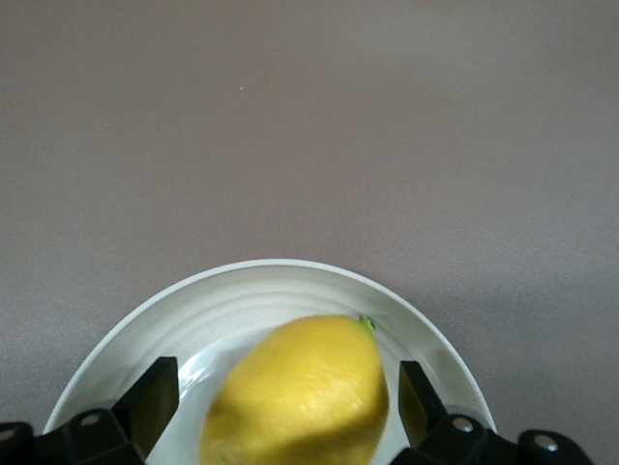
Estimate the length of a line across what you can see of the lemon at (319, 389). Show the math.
Physical size ≈ 6.0 cm
Endpoints: (220, 389), (386, 389)
Size in the image = 386 - 220 = 166 px
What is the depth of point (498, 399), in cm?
19.0
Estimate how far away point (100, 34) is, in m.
0.23
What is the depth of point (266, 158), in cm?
21.4
